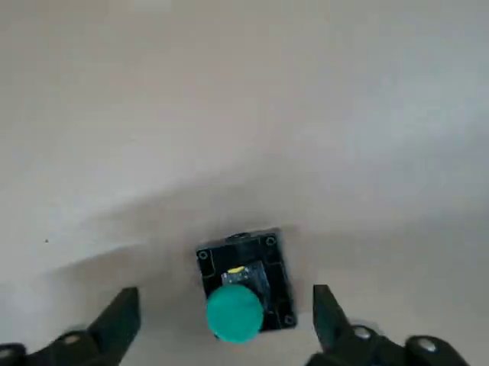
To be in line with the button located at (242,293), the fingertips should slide 0.6 cm to the right.
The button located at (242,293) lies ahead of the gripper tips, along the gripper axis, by 4.5 cm.
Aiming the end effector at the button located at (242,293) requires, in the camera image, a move down.
